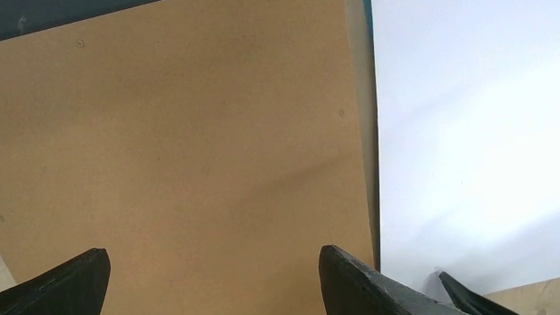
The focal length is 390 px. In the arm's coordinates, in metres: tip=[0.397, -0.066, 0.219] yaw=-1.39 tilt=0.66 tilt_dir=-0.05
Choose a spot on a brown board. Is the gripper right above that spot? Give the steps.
Brown board: pixel (144, 129)
Where the gripper would land: (187, 180)
Offset right in the image: about -0.031 m
Offset up in the image: about 0.040 m
Image right, in the arm's axes = (cos(yaw), sin(yaw)) = (cos(-1.39), sin(-1.39)) = (0.180, -0.984)
Image up, in the arm's axes = (-sin(yaw), cos(yaw)) = (0.984, 0.180)
Move = offset right * image right + offset up * image up = -0.031 * (0.180, -0.984) + 0.040 * (0.984, 0.180) = (0.034, 0.038) m
Target = tip + move = (0.397, -0.066) + (0.034, 0.038) = (0.431, -0.028) m
Distance to move = sqrt(0.034^2 + 0.038^2) = 0.051 m
Lined up (within 0.02 m)? 0.051 >= 0.02, so no
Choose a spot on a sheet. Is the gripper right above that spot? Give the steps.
Sheet: pixel (494, 34)
Where the gripper would land: (187, 180)
Offset right in the image: about 0.293 m
Offset up in the image: about 0.127 m
Image right, in the arm's axes = (cos(yaw), sin(yaw)) = (cos(-1.39), sin(-1.39)) = (0.180, -0.984)
Image up, in the arm's axes = (-sin(yaw), cos(yaw)) = (0.984, 0.180)
Move = offset right * image right + offset up * image up = 0.293 * (0.180, -0.984) + 0.127 * (0.984, 0.180) = (0.178, -0.265) m
Target = tip + move = (0.397, -0.066) + (0.178, -0.265) = (0.575, -0.331) m
Distance to move = sqrt(0.178^2 + (-0.265)^2) = 0.319 m
Lined up (within 0.02 m)? 0.319 >= 0.02, so no
